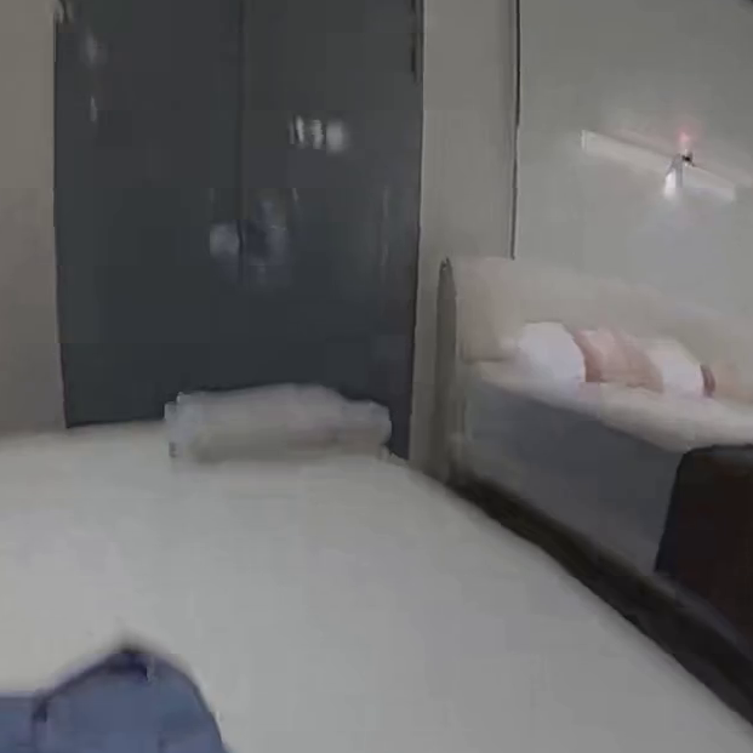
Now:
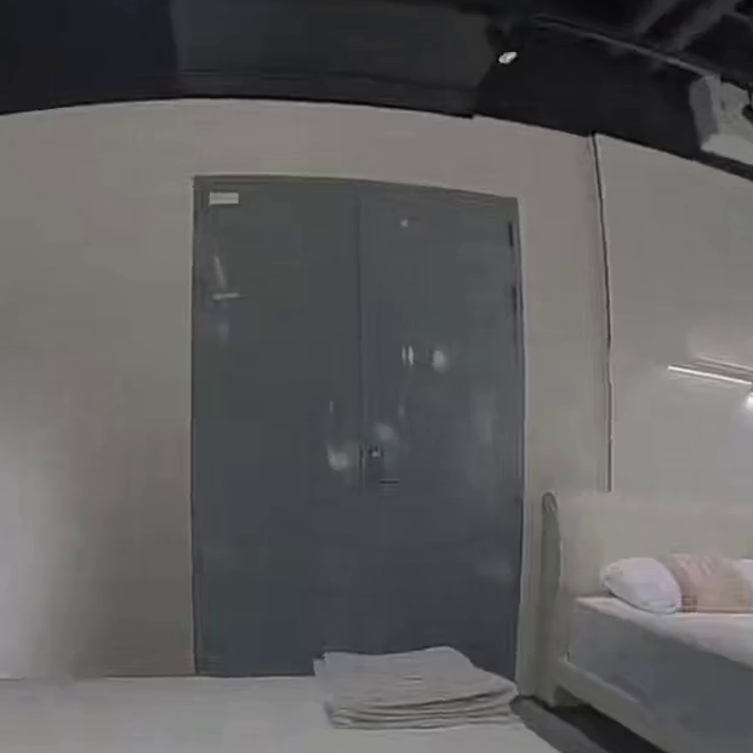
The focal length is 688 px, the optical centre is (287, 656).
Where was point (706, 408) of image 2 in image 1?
[621, 189]
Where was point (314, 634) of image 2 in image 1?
hidden
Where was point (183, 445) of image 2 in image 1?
[47, 222]
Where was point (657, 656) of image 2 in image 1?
[560, 429]
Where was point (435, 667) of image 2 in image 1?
[299, 403]
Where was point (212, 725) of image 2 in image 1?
[40, 479]
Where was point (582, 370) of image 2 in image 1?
[487, 141]
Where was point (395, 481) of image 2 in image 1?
[279, 250]
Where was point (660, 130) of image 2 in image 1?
out of view
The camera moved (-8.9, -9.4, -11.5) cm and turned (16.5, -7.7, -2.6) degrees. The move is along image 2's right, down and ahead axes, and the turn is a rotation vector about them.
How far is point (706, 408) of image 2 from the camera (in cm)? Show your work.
Match in image 1: (621, 189)
Lens distortion: too large to triangulate
Estimated depth ≈ 283.7 cm
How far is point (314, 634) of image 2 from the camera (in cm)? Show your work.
Match in image 1: hidden, so can't triangulate
Estimated depth ≈ 296.2 cm
